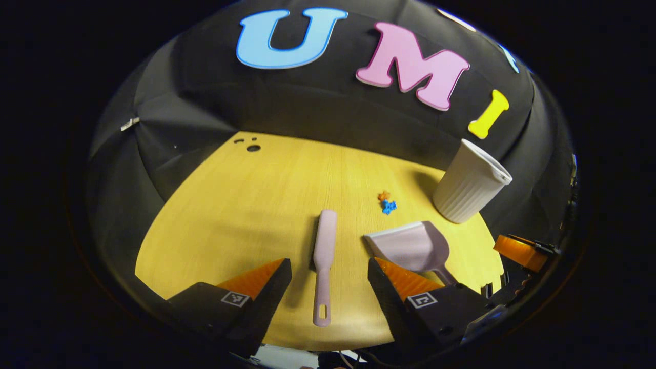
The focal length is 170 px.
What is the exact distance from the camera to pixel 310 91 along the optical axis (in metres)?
0.467

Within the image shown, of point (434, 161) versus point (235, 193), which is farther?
point (434, 161)

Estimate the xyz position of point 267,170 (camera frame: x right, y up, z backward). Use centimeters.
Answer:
(-17.6, 5.6, -45.9)

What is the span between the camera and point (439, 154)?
59.4 cm

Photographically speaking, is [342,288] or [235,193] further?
[235,193]

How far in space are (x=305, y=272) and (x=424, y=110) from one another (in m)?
0.686

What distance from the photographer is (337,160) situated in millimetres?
568

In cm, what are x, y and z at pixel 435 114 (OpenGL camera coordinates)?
(42.0, 32.1, -47.2)

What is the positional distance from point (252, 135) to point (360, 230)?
0.599 m

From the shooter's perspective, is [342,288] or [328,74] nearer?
[342,288]

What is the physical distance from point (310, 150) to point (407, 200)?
1.280 feet

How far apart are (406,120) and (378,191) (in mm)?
342

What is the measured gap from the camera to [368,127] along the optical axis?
0.564 metres

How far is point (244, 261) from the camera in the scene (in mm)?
252

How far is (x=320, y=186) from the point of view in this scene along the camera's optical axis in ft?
1.480

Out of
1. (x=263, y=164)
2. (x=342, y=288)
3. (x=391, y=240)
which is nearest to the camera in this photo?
(x=342, y=288)

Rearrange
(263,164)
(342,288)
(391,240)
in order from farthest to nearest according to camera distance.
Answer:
(263,164)
(391,240)
(342,288)

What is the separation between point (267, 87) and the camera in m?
0.451

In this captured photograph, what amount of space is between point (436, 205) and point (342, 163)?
373 millimetres

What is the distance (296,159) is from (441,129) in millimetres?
588

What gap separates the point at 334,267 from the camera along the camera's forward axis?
0.919ft

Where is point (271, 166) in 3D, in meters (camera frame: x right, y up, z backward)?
(-0.170, 0.074, -0.479)

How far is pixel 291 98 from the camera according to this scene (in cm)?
49.1
